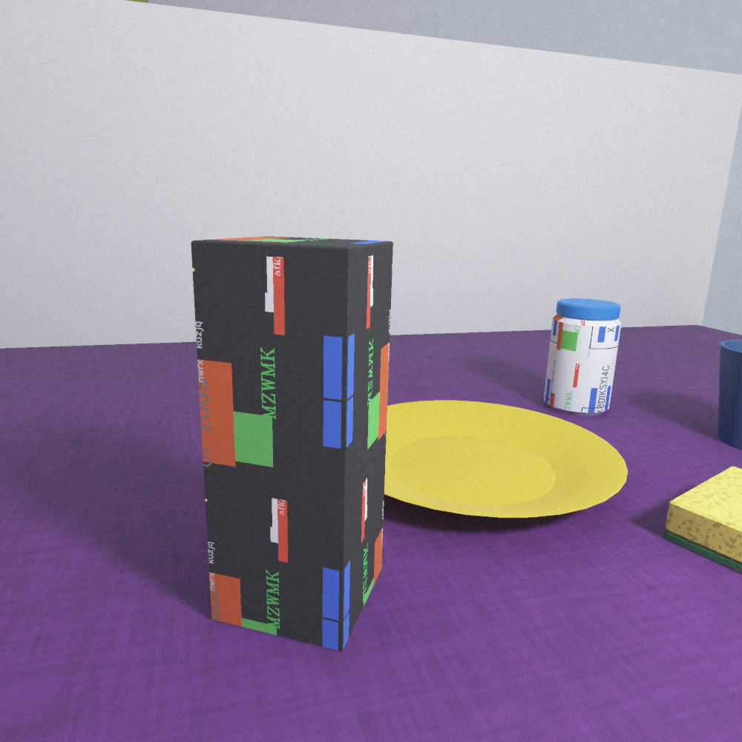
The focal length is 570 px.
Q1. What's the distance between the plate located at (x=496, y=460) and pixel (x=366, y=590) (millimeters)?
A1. Approx. 217 mm

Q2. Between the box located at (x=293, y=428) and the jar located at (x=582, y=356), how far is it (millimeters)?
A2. Approx. 436 mm

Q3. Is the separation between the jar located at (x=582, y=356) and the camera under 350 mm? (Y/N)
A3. N

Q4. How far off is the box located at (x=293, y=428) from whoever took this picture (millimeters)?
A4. Approx. 256 mm

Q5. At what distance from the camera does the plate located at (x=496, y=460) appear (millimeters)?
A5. Approx. 496 mm

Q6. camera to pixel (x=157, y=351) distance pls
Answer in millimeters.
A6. Approx. 861 mm

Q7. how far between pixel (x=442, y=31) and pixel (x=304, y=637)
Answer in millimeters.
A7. Approx. 3490 mm

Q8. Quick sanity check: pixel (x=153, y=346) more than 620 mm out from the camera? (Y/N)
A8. Y

